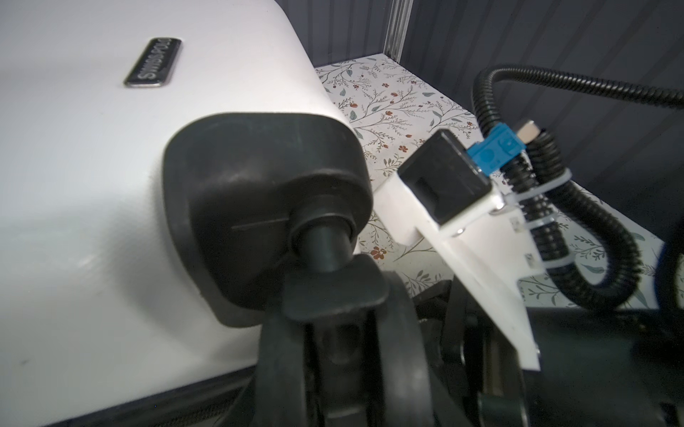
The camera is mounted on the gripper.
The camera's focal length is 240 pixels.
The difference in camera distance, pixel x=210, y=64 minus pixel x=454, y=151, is 20 mm.
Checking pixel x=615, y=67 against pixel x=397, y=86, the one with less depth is pixel x=615, y=67.
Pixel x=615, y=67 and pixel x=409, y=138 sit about 312 mm from each other.
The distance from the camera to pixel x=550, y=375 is 93 mm.
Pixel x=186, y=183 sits 65 mm from the camera.
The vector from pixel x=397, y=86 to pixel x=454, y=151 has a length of 541 mm.
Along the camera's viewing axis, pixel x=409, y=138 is 447 mm out.
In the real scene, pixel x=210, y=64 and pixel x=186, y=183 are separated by 71 mm, point to point.
